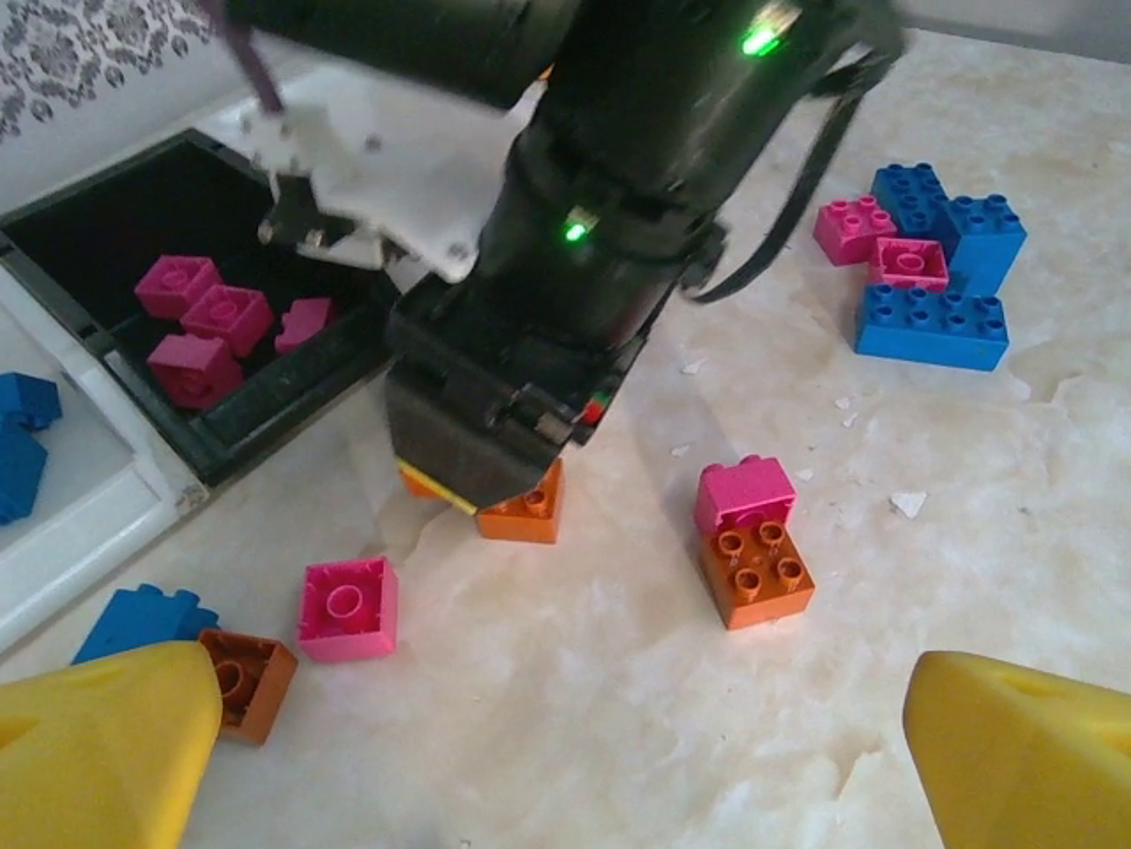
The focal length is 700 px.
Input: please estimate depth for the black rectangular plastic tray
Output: 38.4 cm
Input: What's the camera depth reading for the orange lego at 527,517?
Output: 27.7 cm
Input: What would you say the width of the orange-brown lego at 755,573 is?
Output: 3.4 cm
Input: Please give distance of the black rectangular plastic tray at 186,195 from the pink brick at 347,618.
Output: 27.2 cm
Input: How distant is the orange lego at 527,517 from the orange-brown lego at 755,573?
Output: 8.9 cm
